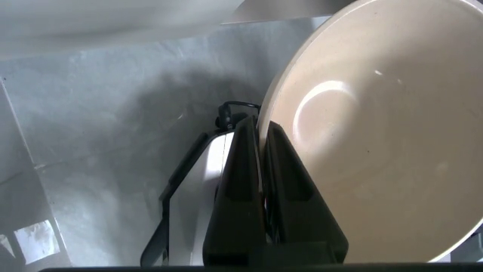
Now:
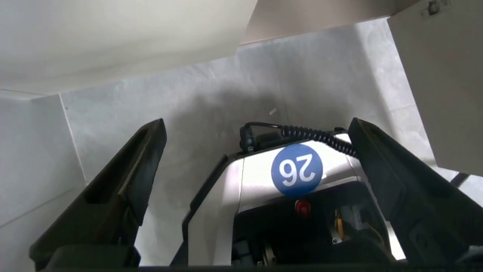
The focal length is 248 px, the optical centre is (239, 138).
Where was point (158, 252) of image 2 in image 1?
[121, 236]
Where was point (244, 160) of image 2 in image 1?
[225, 137]
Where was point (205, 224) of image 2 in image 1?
[186, 200]
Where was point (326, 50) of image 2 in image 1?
[286, 39]
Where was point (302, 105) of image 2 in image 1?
[264, 89]
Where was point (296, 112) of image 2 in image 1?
[258, 95]
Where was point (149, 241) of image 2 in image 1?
[110, 224]
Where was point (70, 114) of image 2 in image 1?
[11, 86]
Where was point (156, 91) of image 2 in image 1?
[120, 66]
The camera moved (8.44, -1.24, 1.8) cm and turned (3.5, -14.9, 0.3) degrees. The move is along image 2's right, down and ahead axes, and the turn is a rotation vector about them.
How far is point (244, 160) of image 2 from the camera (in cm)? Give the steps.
Match in image 1: (225, 137)
Lens distortion: small
Without the rotation = (225, 137) rotated by (-3.5, 14.9, -0.3) degrees = (290, 152)
Parallax in x = 290 − 244 = 46 px
Pixels from centre = 290 − 239 = 51 px
Depth = (focal length × move right − pixels from centre × move ahead) ÷ parallax = (248 × 8.44 − 51 × 1.8) ÷ 46 = (2093.12 − 91.8) ÷ 46 = 2001.32 ÷ 46 = 43.5 cm
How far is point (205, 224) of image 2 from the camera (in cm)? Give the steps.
Match in image 1: (186, 200)
Lens distortion: small
Without the rotation = (186, 200) rotated by (-3.5, 14.9, -0.3) degrees = (251, 215)
Parallax in x = 251 − 205 = 46 px
Pixels from centre = 251 − 239 = 12 px
Depth = (focal length × move right − pixels from centre × move ahead) ÷ parallax = (248 × 8.44 − 12 × 1.8) ÷ 46 = (2093.12 − 21.6) ÷ 46 = 2071.52 ÷ 46 = 45.0 cm
